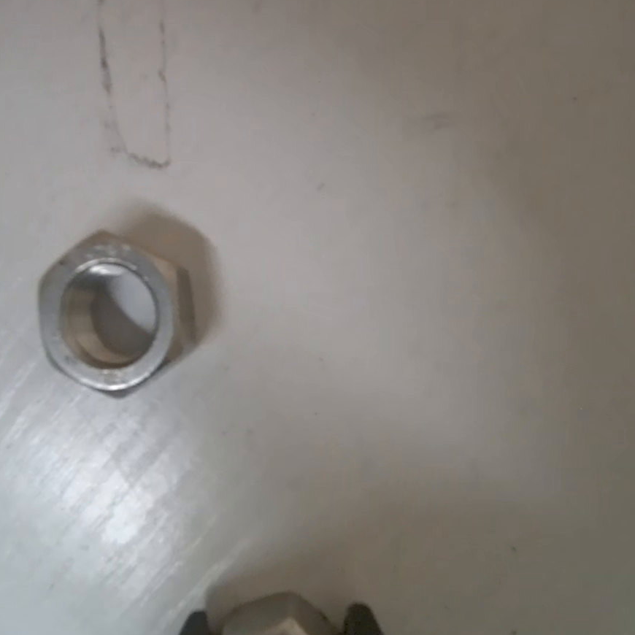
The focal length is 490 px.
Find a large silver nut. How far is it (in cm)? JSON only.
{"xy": [109, 352], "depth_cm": 8.7}
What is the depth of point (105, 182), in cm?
8.8
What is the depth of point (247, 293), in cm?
9.0
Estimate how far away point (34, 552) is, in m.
0.095
